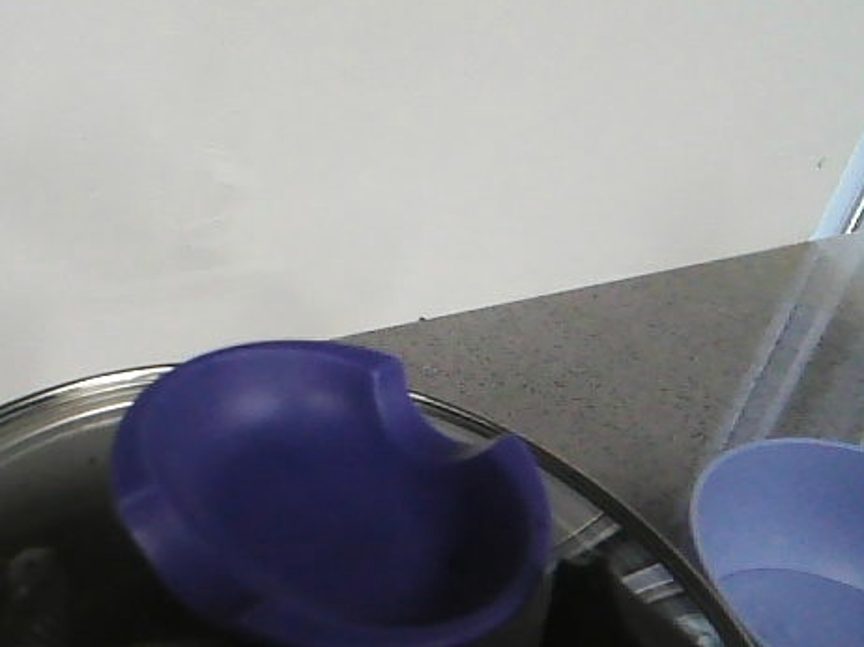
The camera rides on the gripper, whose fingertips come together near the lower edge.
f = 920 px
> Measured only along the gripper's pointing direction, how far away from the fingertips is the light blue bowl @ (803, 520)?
23.0 cm
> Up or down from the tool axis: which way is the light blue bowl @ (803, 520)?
Down
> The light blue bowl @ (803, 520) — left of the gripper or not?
No
